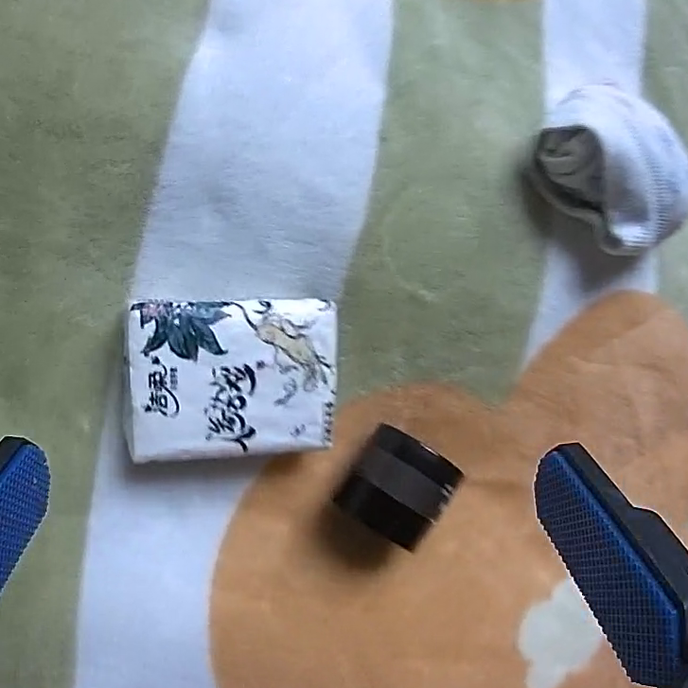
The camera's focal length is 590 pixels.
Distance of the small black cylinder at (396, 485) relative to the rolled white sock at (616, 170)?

approx. 0.14 metres

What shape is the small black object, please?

A short cylinder

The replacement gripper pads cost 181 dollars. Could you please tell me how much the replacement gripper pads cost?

181 dollars

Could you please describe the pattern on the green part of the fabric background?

The green areas alternate with white in broad stripes.

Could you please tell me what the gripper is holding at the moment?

Nothing; it is empty

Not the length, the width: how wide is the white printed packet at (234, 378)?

approx. 0.06 metres

